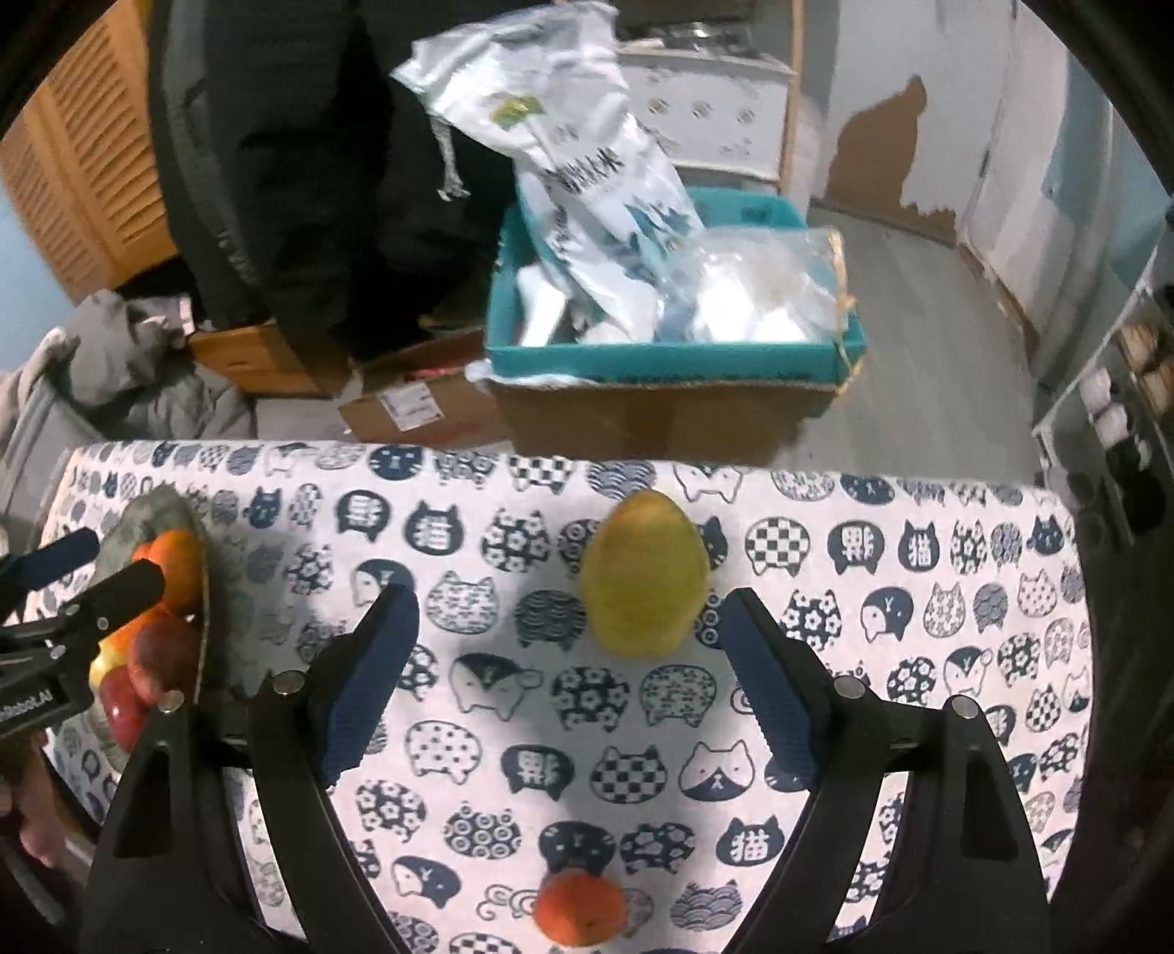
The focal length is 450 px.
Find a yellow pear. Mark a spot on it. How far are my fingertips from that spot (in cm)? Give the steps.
Where the fingertips would meet: at (571, 599), depth ≈ 12.9 cm
Yellow pear: at (646, 564), depth ≈ 19.6 cm
Ahead = object depth - fingertip depth = 19.6 - 12.9 = 6.7 cm
Right of the fingertips ≈ 3.3 cm
Down from the fingertips ≈ 0.3 cm
Total distance = sqrt(ahead^2 + right^2 + down^2) = sqrt(6.7^2 + 3.3^2 + 0.3^2) = 7.5 cm
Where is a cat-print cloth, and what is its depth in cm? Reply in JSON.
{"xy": [523, 753], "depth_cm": 20.9}
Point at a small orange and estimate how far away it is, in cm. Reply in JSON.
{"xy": [181, 561], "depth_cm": 23.2}
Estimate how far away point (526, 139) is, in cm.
29.5
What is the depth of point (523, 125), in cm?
28.6
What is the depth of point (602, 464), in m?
0.27
